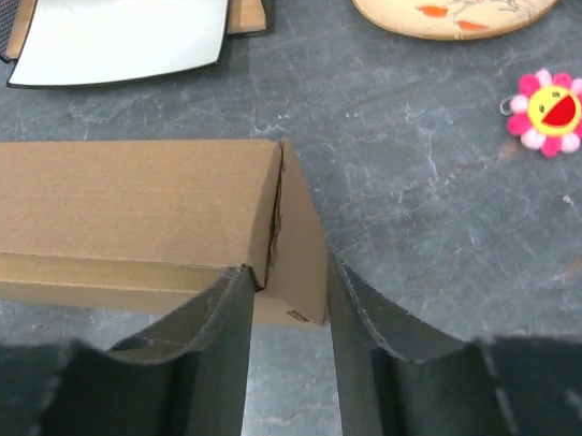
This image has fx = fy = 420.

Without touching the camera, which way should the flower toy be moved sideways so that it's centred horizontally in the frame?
left
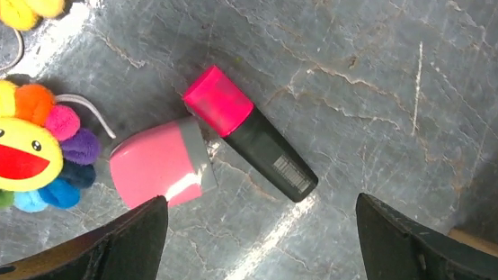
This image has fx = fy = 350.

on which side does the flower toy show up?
left
